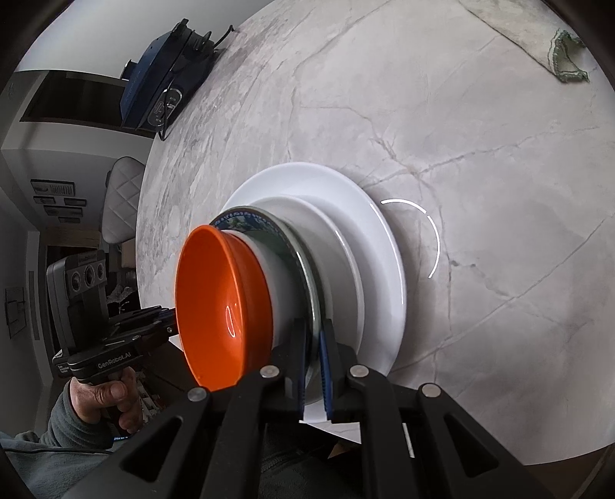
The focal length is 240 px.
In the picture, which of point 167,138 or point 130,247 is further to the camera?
point 130,247

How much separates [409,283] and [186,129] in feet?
1.75

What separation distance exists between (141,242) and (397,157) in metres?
0.71

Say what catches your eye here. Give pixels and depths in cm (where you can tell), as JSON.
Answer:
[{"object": "white chair", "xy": [118, 200], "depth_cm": 89.7}, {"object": "blue-patterned plate", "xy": [246, 220], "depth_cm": 15.7}, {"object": "large white plate", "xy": [368, 214], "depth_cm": 13.8}, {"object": "smaller white plate", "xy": [338, 268], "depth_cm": 13.9}, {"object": "crumpled cloth", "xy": [568, 57]}, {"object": "white bowl", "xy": [277, 276], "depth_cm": 11.9}]

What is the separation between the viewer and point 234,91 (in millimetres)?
294

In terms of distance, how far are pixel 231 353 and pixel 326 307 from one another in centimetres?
9.4

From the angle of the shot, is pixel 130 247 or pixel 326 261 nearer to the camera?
pixel 326 261

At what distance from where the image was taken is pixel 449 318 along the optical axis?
0.13m

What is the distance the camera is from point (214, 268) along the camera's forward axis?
168mm

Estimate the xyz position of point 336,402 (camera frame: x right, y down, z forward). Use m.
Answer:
(0.009, 0.045, 0.068)

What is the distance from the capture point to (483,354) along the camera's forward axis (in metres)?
0.11

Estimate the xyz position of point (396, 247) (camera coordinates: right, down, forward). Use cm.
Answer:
(5.0, -1.0, 12.7)

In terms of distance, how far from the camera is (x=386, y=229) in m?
0.13

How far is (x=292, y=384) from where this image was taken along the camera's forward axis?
0.07 meters

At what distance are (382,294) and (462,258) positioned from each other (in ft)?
0.19

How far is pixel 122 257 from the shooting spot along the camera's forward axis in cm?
192.6

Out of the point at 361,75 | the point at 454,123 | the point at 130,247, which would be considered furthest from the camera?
the point at 130,247

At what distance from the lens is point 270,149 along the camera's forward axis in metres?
0.23
